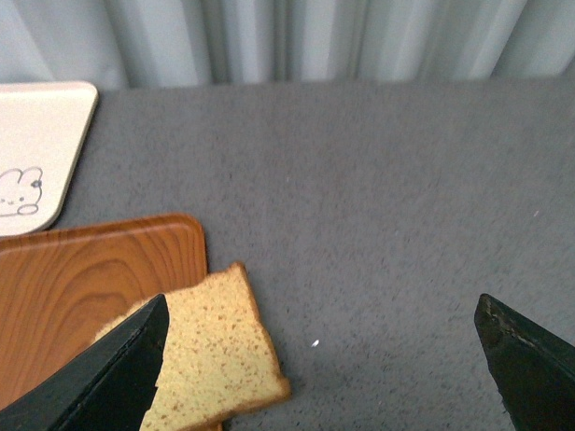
[request] Range to the surface at (187, 211)?
A) 30.8 inches
B) 15.6 inches
[reply] B)
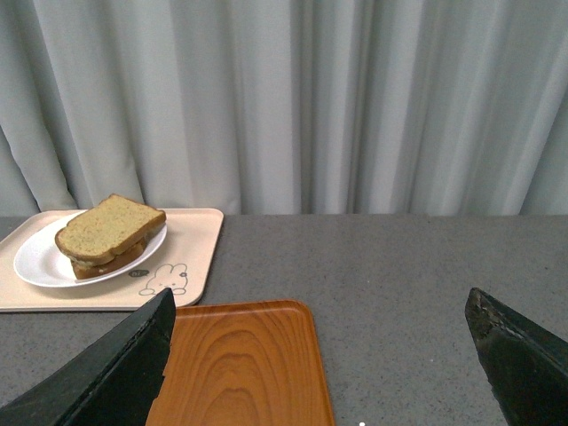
[request] Range to the surface at (402, 398)?
A) 14.6 inches
B) 61.6 inches
C) 30.0 inches
D) 7.1 inches
[reply] A)
